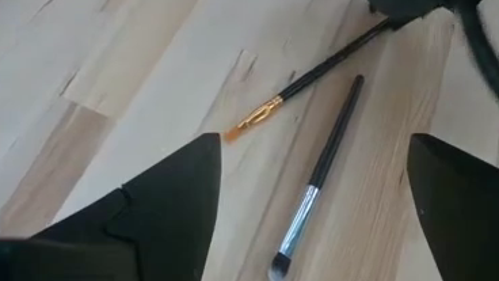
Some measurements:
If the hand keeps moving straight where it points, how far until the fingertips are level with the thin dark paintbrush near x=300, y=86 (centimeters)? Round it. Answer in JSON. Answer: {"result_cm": 16}
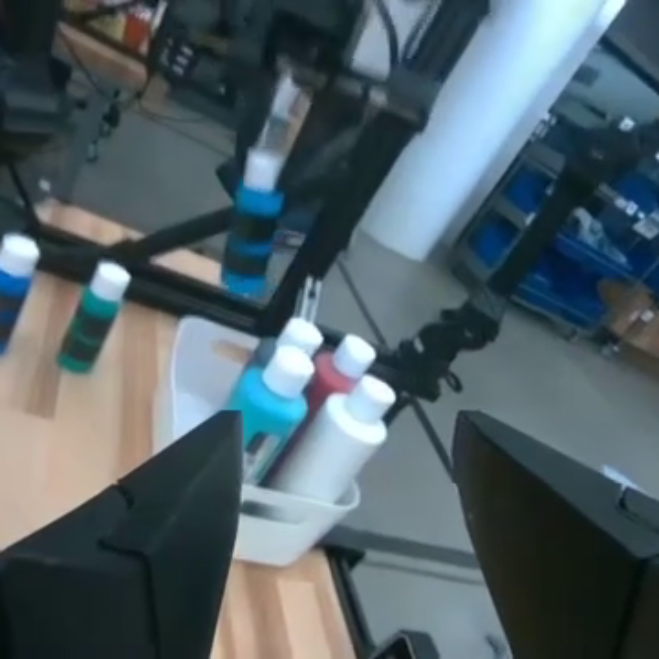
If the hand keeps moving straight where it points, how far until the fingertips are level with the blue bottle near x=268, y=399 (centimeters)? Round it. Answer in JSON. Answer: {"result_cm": 24}
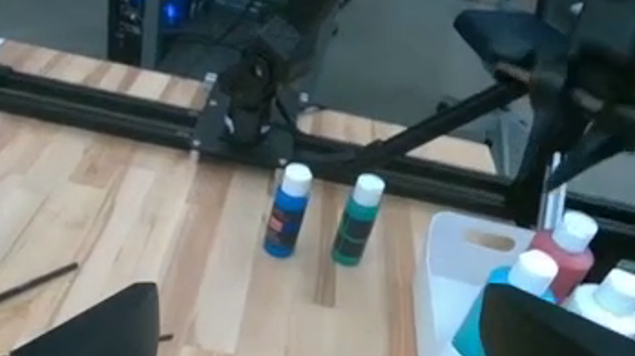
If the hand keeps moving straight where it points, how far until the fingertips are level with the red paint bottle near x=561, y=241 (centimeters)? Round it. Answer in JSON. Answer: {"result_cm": 32}
